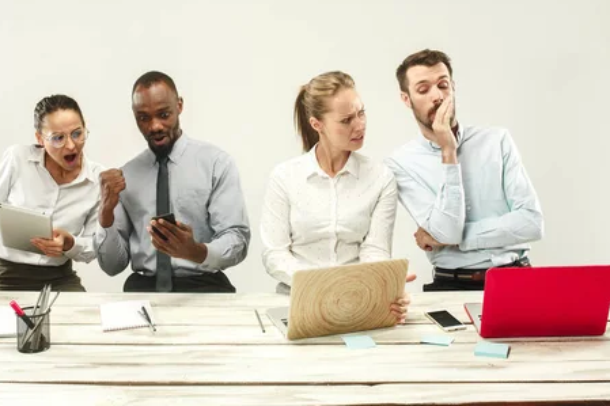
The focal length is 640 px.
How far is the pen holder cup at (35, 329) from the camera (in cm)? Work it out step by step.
Edge pixels: (33, 306), (33, 353)
Actual size parallel to the image plane: about 12.1 cm
Size in pixels = 353 - 306 = 47 px
Depth = focal length * actual size / size in pixels = 640 * 12.1 / 47 = 164.8 cm
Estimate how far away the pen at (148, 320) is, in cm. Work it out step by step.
Edge pixels: (141, 306), (154, 331)
Actual size parallel to the image plane: about 8.6 cm
Size in pixels = sqrt((154 - 141)^2 + (331 - 306)^2) = 28 px
Depth = focal length * actual size / size in pixels = 640 * 8.6 / 28 = 196.6 cm
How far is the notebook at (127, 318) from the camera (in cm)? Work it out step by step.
Edge pixels: (100, 316), (152, 314)
Actual size parallel to the image plane: about 15.9 cm
Size in pixels = sqrt((152 - 100)^2 + (316 - 314)^2) = 52 px
Depth = focal length * actual size / size in pixels = 640 * 15.9 / 52 = 195.7 cm
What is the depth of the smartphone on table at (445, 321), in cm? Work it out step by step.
Edge pixels: (425, 313), (466, 328)
Actual size parallel to the image plane: about 12.6 cm
Size in pixels = sqrt((466 - 425)^2 + (328 - 313)^2) = 44 px
Depth = focal length * actual size / size in pixels = 640 * 12.6 / 44 = 183.3 cm
